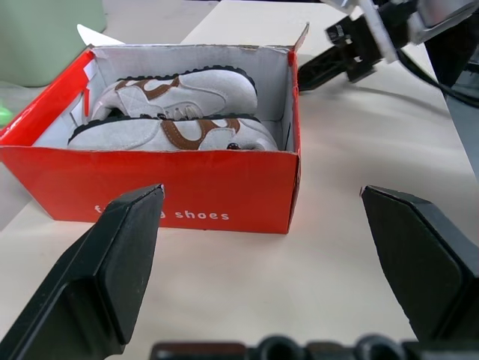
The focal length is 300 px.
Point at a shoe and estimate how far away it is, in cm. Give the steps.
Location: (217, 90)
Opposite edges: (99, 98), (255, 89)
Size in pixels = sqrt((255 - 99)^2 + (98 - 89)^2) = 156 px
Actual size ≈ 14.4 cm
Depth = focal length * actual size / size in pixels = 300 * 14.4 / 156 = 27.7 cm
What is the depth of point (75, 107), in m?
0.27
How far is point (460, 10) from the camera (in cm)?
26.2
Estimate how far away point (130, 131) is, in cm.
21.8
